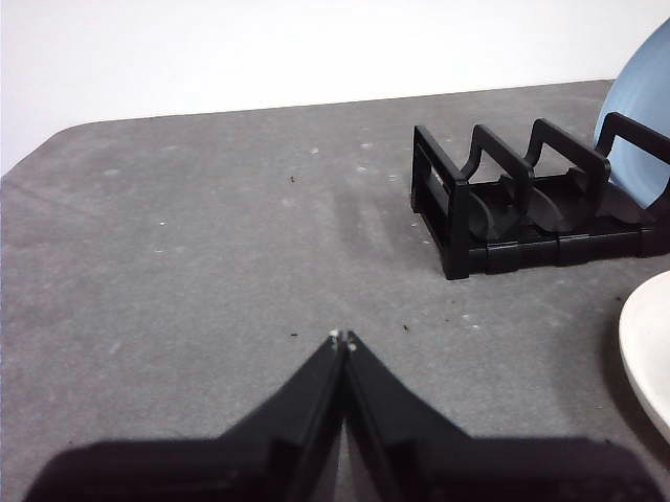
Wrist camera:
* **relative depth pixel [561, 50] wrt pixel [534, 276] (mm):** 400
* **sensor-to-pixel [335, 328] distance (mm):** 308
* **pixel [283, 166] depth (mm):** 537
